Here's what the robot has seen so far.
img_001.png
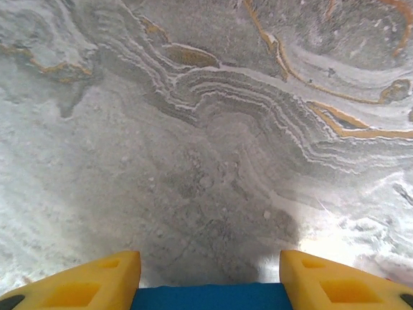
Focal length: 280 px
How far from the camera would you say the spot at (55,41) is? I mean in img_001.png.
approximately 0.082 m
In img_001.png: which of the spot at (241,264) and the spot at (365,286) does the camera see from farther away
the spot at (241,264)
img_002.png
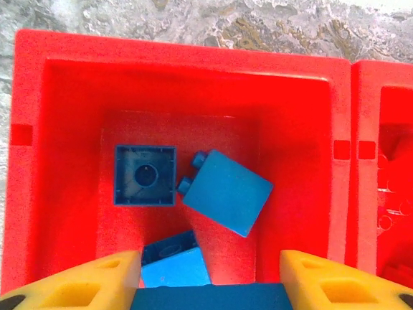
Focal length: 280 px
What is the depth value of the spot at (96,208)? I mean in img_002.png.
approximately 0.161 m
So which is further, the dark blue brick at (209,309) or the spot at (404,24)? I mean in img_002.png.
the spot at (404,24)
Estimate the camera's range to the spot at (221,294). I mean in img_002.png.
approximately 0.077 m
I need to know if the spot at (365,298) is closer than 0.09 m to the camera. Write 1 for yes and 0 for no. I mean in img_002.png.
1
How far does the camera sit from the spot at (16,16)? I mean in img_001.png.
approximately 0.080 m
